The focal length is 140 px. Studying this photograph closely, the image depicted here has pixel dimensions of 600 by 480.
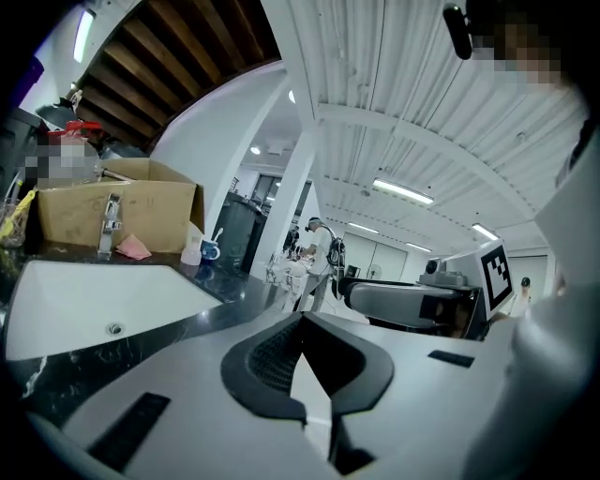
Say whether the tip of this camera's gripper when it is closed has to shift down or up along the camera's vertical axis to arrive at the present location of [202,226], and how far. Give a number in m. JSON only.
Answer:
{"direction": "up", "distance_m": 0.126}

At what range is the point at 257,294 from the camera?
47.0cm

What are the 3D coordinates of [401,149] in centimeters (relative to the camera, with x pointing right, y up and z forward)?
(156.9, 142.1, 168.6)

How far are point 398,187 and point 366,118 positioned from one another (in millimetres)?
1393

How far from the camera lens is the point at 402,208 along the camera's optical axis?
3.318 metres

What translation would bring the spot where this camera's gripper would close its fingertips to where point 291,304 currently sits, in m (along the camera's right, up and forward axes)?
(-0.085, -0.483, 1.032)

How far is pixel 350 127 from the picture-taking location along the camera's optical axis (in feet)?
5.596

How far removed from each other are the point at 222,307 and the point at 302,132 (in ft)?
7.596

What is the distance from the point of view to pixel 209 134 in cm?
98.1

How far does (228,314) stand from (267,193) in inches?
167.19

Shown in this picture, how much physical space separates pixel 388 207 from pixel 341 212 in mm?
1687

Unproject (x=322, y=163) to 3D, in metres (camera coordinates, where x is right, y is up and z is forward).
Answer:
(0.493, 1.684, 2.823)

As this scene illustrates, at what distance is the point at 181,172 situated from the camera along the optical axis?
3.246ft

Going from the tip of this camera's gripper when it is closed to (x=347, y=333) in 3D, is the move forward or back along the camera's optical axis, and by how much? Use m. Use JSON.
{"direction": "back", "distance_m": 0.037}

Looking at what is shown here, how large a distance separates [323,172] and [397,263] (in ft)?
12.712

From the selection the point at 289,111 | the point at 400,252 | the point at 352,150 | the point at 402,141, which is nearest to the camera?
the point at 402,141

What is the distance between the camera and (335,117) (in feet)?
4.739

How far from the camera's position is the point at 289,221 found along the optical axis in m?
1.758

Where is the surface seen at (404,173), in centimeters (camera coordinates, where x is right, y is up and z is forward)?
(195.8, 126.6, 216.1)

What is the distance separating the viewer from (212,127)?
99.0cm

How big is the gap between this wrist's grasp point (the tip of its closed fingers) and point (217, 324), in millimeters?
245

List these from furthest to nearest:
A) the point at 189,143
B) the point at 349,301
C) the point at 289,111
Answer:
the point at 289,111
the point at 189,143
the point at 349,301

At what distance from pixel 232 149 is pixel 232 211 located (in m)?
0.513

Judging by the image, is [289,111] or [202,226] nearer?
[202,226]

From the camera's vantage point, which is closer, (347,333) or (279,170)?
(347,333)

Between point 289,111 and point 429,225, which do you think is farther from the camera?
point 429,225

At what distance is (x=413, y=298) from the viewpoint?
0.268 feet
